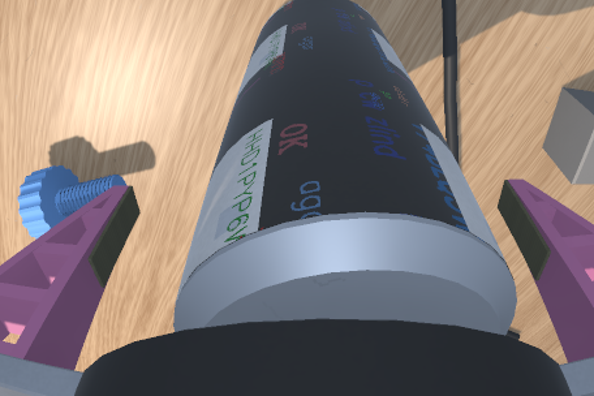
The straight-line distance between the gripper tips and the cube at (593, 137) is 129 millimeters.
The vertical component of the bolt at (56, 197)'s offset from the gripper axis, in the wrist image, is 45 millimeters down.
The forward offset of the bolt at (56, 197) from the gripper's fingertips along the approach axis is 59 millimeters.
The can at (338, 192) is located 54 millimeters from the end effector's fingertips.
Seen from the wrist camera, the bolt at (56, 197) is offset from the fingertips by 126 millimeters to the left.
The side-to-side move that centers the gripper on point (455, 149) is 64 millimeters to the right.
